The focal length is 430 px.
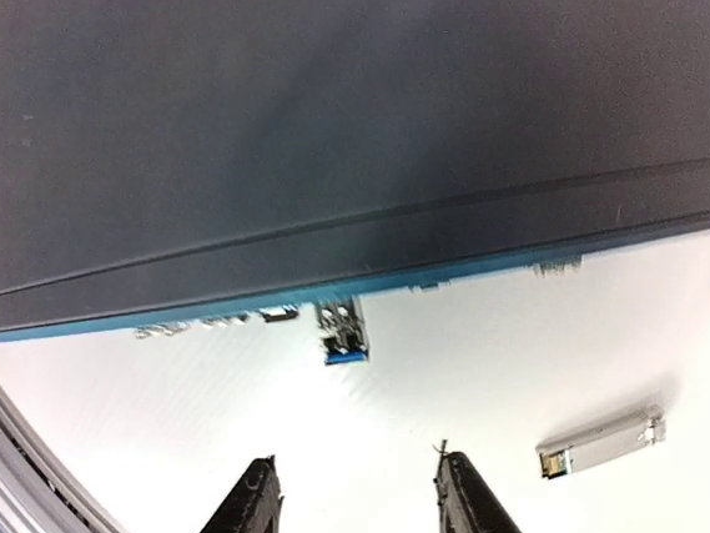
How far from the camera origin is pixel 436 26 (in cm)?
10.6

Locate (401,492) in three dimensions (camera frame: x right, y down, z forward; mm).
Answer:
(19, 96, 165)

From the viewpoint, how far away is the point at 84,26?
121mm

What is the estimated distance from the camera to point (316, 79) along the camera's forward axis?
0.11 metres

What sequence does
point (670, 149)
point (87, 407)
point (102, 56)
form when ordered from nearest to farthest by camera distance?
1. point (670, 149)
2. point (102, 56)
3. point (87, 407)

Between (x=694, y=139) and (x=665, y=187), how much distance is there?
2.0 cm

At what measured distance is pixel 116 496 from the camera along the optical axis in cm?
19.0

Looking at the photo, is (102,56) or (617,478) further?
(617,478)

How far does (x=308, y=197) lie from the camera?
11.5 centimetres

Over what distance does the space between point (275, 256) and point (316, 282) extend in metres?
0.01

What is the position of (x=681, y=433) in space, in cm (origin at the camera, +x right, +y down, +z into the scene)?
(14.8, 7.7, 14.5)

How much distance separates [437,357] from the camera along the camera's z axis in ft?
0.52

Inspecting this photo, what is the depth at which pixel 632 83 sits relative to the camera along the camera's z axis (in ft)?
0.32

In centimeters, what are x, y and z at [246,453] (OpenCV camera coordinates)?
(-4.8, 8.3, 17.3)

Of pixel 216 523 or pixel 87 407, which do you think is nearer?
pixel 216 523

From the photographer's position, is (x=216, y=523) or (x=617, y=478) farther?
(x=617, y=478)

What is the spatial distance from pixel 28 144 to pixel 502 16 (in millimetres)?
173

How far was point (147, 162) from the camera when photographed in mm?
122

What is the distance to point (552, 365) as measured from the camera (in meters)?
0.15

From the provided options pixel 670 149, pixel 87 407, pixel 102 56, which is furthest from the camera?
pixel 87 407

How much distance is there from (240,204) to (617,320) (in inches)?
5.65

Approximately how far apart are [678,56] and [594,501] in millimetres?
181

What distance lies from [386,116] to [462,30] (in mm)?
34
